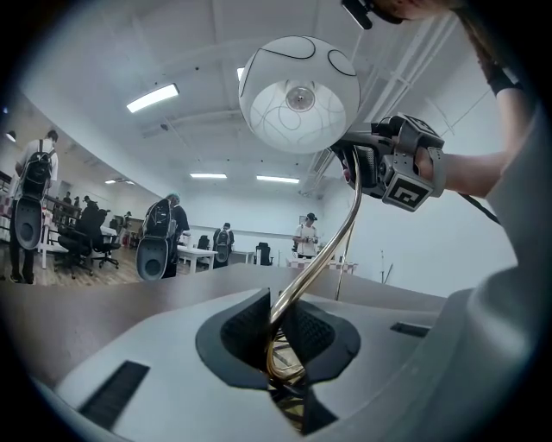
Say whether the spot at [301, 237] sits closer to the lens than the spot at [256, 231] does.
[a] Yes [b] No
[a]
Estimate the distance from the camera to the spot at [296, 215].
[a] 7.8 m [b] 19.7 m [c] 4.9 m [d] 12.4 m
[c]
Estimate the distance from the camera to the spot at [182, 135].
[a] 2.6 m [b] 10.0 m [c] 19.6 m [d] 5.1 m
[a]
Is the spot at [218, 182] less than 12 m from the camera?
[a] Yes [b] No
[a]
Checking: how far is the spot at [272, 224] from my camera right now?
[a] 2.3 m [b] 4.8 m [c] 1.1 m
[b]
